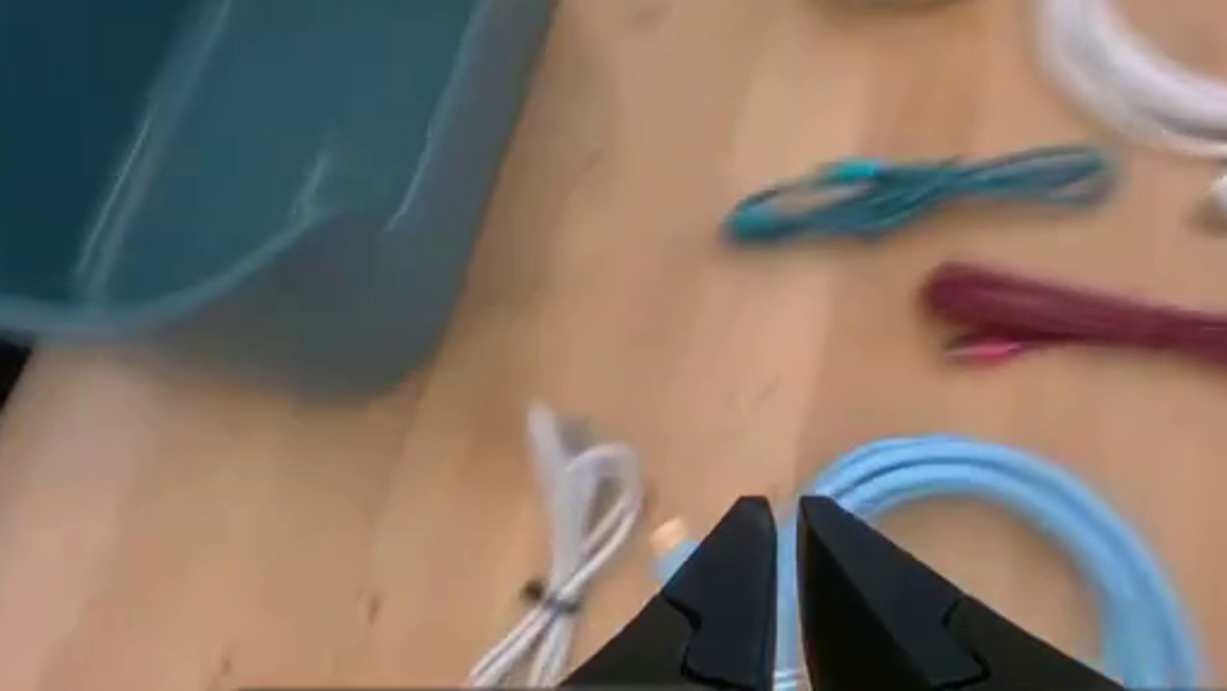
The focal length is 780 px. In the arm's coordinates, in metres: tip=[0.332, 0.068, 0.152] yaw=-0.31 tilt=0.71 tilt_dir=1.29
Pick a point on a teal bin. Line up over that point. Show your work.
Teal bin: pixel (227, 109)
Spot straight below the gripper: (752, 615)
Error right in the picture ≈ -0.220 m
Error up in the picture ≈ 0.207 m
Picture right, in the arm's axes = (cos(yaw), sin(yaw)) = (cos(-0.31), sin(-0.31)) = (0.952, -0.305)
Picture up, in the arm's axes = (-sin(yaw), cos(yaw)) = (0.305, 0.952)
Move = error right * picture right + error up * picture up = -0.220 * (0.952, -0.305) + 0.207 * (0.305, 0.952) = (-0.146, 0.264) m
Goal = tip + move = (0.332, 0.068) + (-0.146, 0.264) = (0.186, 0.332) m
Distance to move = sqrt((-0.146)^2 + 0.264^2) = 0.302 m
Lined up before the move (within 0.02 m)? 0.302 >= 0.02, so no
